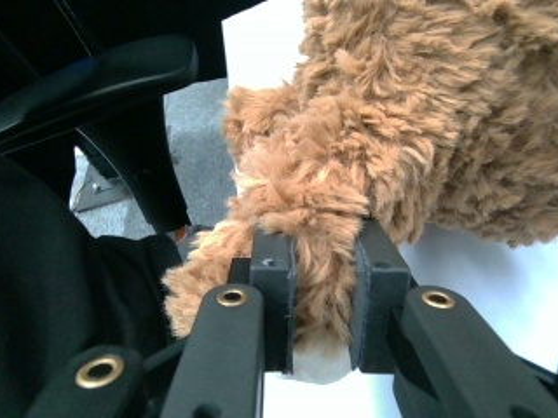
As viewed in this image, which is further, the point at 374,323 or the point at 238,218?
the point at 238,218

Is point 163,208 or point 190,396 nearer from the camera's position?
point 190,396

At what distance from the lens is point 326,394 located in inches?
7.45

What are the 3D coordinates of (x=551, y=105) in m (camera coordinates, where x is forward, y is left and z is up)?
(0.097, -0.070, 0.027)

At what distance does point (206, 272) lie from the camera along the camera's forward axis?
0.099 meters

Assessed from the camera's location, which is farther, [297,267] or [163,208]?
[163,208]

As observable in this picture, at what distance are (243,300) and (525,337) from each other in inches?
6.79

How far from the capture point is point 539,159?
4.39 inches

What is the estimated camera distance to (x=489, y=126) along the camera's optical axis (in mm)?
105

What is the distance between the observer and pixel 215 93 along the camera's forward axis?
1.577 meters

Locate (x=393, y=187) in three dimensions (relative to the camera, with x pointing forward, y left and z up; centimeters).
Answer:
(9.3, -2.8, 0.5)

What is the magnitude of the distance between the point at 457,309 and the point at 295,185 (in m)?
0.045

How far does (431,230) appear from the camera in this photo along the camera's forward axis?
22.7 centimetres

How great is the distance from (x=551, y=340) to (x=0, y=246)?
0.328 meters

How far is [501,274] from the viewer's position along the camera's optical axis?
0.659ft

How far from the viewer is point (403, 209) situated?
0.335 feet

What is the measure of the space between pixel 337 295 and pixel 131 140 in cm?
40.7

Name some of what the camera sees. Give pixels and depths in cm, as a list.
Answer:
- black chair [105,89]: 36.6 cm
